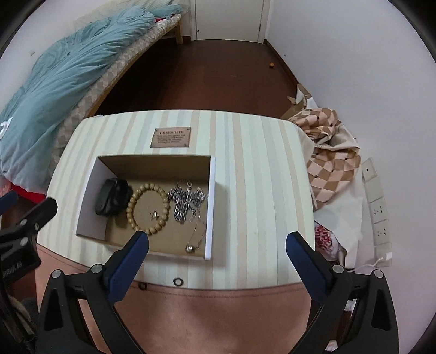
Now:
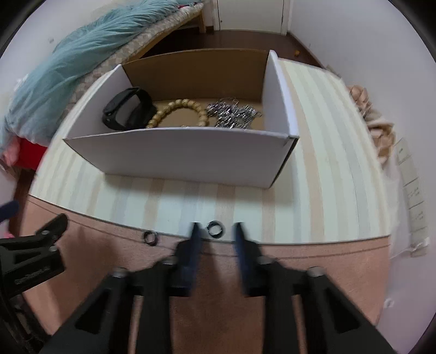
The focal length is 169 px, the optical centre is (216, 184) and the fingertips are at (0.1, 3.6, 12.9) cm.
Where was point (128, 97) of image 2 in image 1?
[110, 194]
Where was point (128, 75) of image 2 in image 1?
[106, 164]
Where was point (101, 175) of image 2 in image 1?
[101, 242]
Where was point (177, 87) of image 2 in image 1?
[145, 171]
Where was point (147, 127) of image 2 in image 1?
[127, 213]
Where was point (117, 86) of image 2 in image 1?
[99, 177]
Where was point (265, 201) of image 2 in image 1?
[207, 266]
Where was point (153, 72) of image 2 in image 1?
[124, 164]
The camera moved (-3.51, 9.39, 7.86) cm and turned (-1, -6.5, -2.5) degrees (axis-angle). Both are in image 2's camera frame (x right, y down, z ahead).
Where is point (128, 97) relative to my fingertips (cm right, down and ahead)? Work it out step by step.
Match in image 1: (110, 194)
Lens distortion: too large to triangulate
Depth ≈ 13.8 cm
Right of the camera ≈ -9.1 cm
Down from the camera ≈ -9.0 cm
Offset = (right, down, depth) - fingertips = (-9.1, -9.0, 13.8) - (0.1, 3.6, 12.9) = (-9.2, -12.6, 0.9) cm
Between the fingers? no
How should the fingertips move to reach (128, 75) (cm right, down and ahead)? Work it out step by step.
Match in image 1: (106, 164)
Lens distortion: too large to triangulate
Depth ≈ 15.7 cm
Right of the camera ≈ -11.2 cm
Down from the camera ≈ -13.9 cm
Offset = (right, down, depth) - fingertips = (-11.2, -13.9, 15.7) - (0.1, 3.6, 12.9) = (-11.3, -17.5, 2.8) cm
Between the fingers? no
